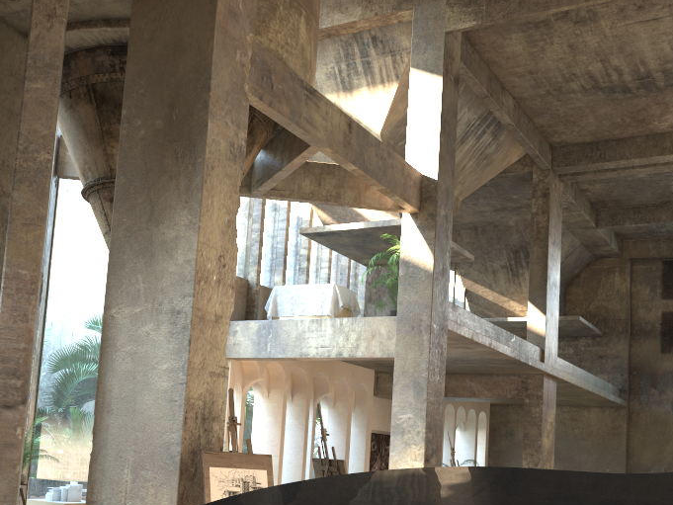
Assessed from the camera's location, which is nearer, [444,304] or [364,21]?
[444,304]

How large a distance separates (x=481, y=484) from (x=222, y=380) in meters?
6.71

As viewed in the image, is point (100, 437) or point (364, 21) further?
point (364, 21)

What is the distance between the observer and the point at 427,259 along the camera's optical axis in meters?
14.4

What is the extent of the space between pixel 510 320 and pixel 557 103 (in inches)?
377

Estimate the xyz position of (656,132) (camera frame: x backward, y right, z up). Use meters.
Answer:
(-20.46, 7.23, 2.65)

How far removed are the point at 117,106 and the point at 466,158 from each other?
10.6m

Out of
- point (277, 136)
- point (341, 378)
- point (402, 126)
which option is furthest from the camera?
point (341, 378)

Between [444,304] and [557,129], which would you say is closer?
[444,304]

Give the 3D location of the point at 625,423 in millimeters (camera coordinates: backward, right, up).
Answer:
(-27905, 9288, -5510)

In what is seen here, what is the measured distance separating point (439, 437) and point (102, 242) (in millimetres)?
46970

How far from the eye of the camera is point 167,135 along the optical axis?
27.4 feet

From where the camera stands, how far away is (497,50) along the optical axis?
671 inches

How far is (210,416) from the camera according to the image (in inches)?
309

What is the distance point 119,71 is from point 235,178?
3293mm

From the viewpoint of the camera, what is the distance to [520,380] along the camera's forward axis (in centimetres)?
2056

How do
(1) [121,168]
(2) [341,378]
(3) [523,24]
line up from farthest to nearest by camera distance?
(2) [341,378] → (3) [523,24] → (1) [121,168]

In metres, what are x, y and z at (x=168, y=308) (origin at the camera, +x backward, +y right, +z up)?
(-7.87, -1.53, -0.51)

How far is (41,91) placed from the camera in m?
8.38

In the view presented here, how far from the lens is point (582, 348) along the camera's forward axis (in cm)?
2915

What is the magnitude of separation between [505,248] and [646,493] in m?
25.9

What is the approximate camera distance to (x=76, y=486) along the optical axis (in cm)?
4033

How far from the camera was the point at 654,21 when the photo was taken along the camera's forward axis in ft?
51.6
